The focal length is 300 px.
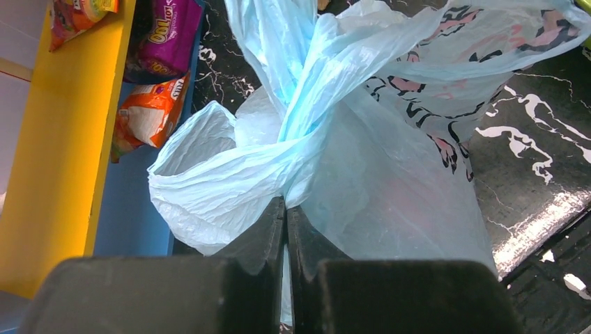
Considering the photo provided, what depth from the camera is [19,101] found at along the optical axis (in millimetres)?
488

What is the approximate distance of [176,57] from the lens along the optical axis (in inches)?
18.70

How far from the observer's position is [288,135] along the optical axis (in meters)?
0.14

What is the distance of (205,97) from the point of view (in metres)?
0.50

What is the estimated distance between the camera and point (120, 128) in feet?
1.49

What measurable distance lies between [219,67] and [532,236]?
47.8 centimetres

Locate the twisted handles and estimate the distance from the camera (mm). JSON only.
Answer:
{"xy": [307, 111], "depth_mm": 133}

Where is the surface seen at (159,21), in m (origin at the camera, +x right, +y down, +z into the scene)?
(-0.207, -0.236, 0.476)

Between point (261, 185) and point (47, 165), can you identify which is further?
point (47, 165)

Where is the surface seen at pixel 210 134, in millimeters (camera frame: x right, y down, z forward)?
(-60, -27, 228)

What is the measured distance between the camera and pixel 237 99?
18.69 inches

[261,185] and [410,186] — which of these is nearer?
[261,185]

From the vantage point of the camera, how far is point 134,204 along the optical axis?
0.51 metres

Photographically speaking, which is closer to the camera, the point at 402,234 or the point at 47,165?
the point at 402,234

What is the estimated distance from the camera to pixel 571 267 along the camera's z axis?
28.2cm

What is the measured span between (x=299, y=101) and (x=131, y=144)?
0.41 meters

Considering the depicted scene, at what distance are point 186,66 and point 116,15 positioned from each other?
11.7 centimetres

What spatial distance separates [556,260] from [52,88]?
0.66 m
